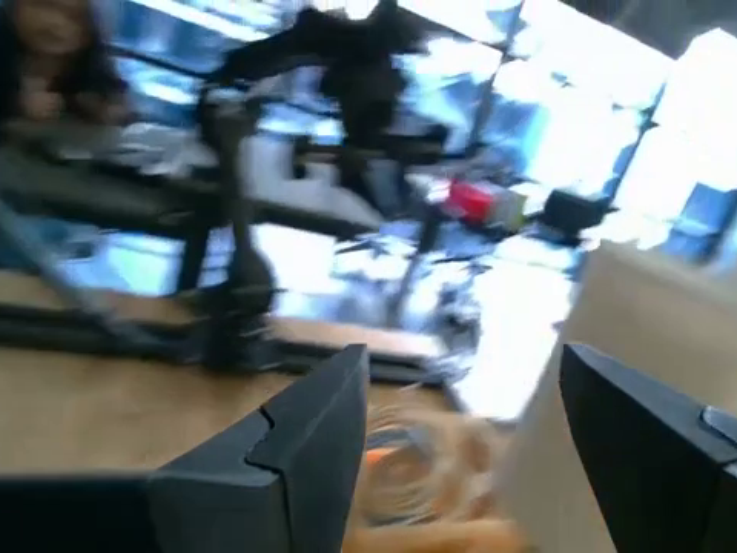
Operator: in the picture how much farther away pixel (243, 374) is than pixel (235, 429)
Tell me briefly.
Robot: I'd say 0.704 metres.
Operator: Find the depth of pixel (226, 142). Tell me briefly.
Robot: Around 0.732 metres.
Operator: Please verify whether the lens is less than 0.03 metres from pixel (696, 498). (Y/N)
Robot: N.
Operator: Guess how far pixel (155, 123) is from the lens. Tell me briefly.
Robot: It's about 1.576 metres away.
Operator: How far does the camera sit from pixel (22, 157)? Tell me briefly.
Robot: Pixel (22, 157) sits about 1.103 metres away.
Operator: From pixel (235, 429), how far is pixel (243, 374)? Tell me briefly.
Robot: ~0.734 metres
